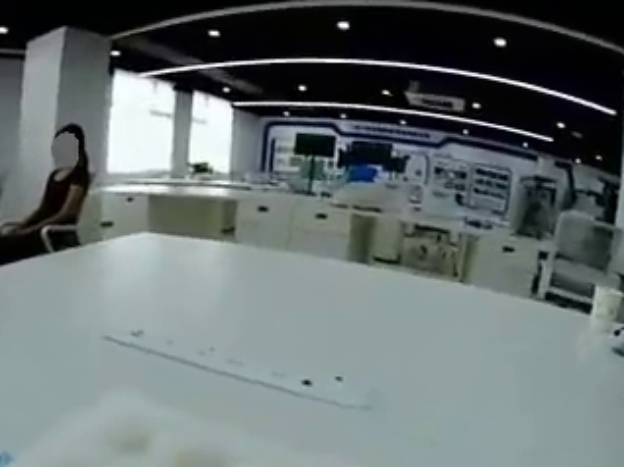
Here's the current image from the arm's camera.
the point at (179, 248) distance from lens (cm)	96.9
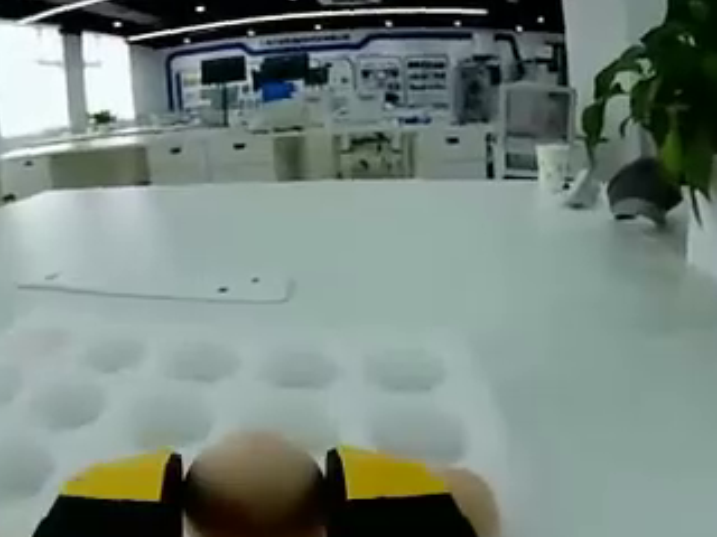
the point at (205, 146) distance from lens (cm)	258.6
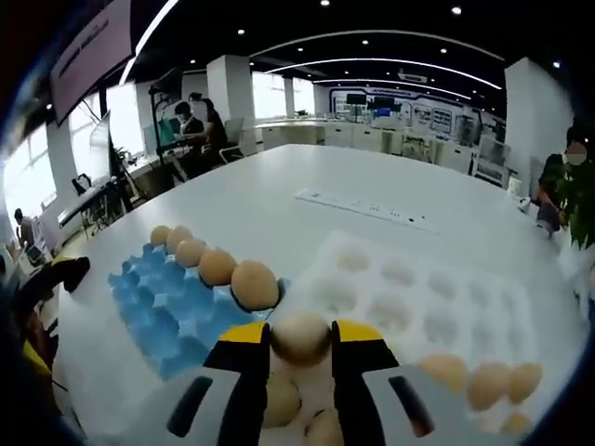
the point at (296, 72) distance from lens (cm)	514.8
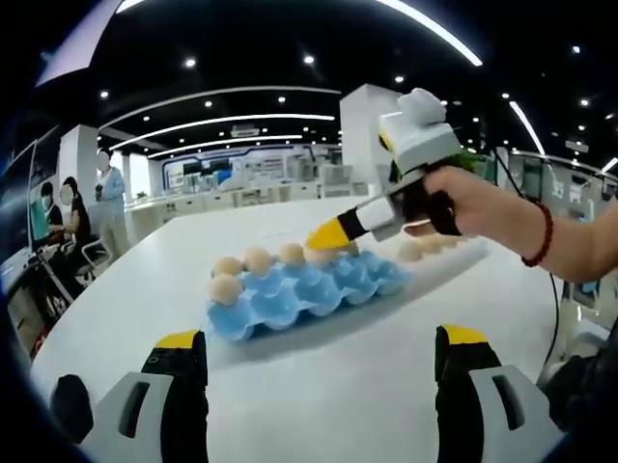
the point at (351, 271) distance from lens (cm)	25.8
